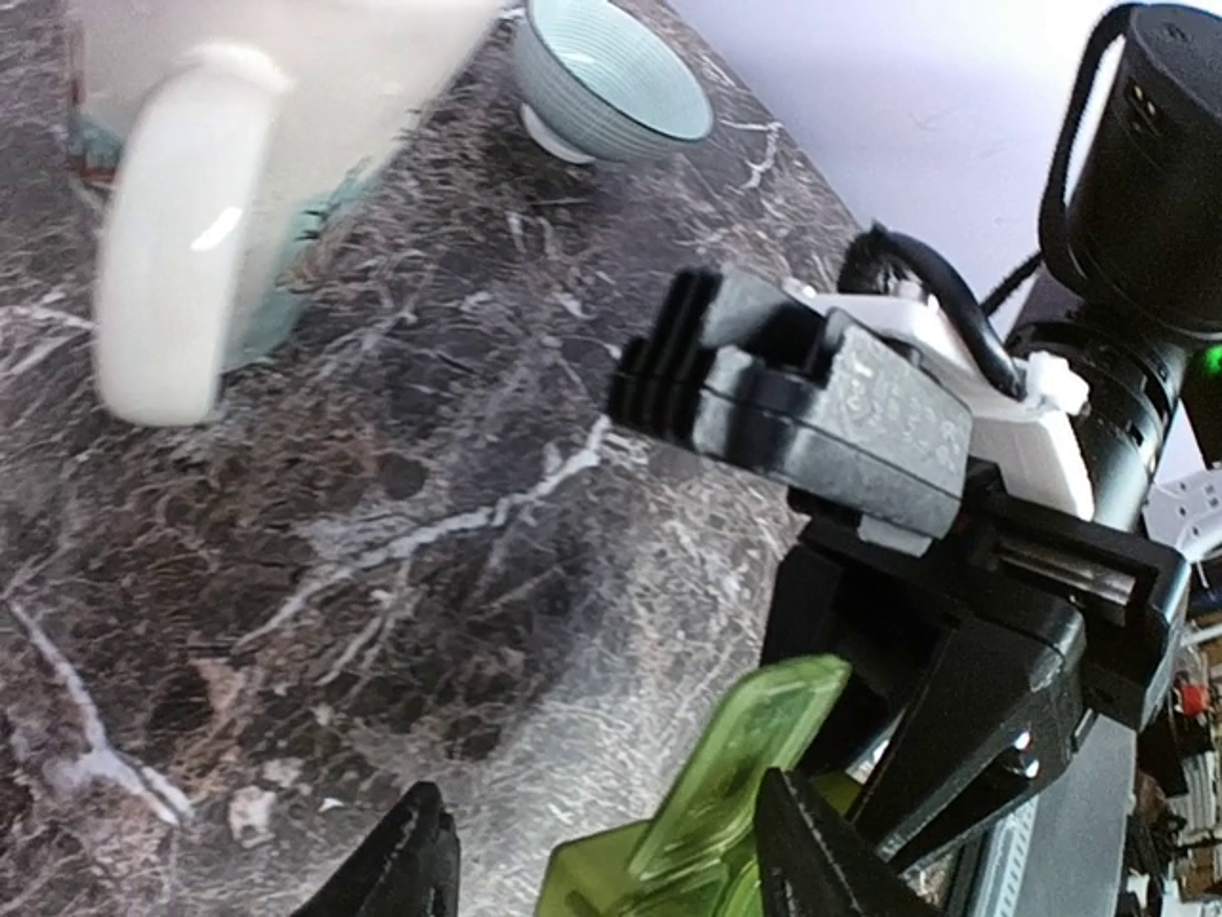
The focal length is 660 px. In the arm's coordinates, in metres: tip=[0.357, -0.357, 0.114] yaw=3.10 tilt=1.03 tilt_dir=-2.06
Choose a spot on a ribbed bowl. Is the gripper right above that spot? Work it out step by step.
Ribbed bowl: pixel (655, 106)
Where the gripper would land: (401, 784)
Offset right in the image: about 0.079 m
Offset up in the image: about 0.320 m
Image right, in the arm's axes = (cos(yaw), sin(yaw)) = (cos(3.10), sin(3.10)) = (-0.999, 0.042)
Image up, in the arm's axes = (-sin(yaw), cos(yaw)) = (-0.042, -0.999)
Move = offset right * image right + offset up * image up = 0.079 * (-0.999, 0.042) + 0.320 * (-0.042, -0.999) = (-0.092, -0.316) m
Target = tip + move = (0.357, -0.357) + (-0.092, -0.316) = (0.265, -0.673) m
Distance to move = sqrt((-0.092)^2 + (-0.316)^2) = 0.329 m
Lined up (within 0.02 m)? 0.329 >= 0.02, so no
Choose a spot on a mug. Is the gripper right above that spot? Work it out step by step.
Mug: pixel (235, 123)
Where the gripper would land: (401, 784)
Offset right in the image: about -0.077 m
Offset up in the image: about 0.077 m
Image right, in the arm's axes = (cos(yaw), sin(yaw)) = (cos(3.10), sin(3.10)) = (-0.999, 0.042)
Image up, in the arm's axes = (-sin(yaw), cos(yaw)) = (-0.042, -0.999)
Move = offset right * image right + offset up * image up = -0.077 * (-0.999, 0.042) + 0.077 * (-0.042, -0.999) = (0.074, -0.080) m
Target = tip + move = (0.357, -0.357) + (0.074, -0.080) = (0.431, -0.437) m
Distance to move = sqrt(0.074^2 + (-0.080)^2) = 0.109 m
Lined up (within 0.02 m)? 0.109 >= 0.02, so no
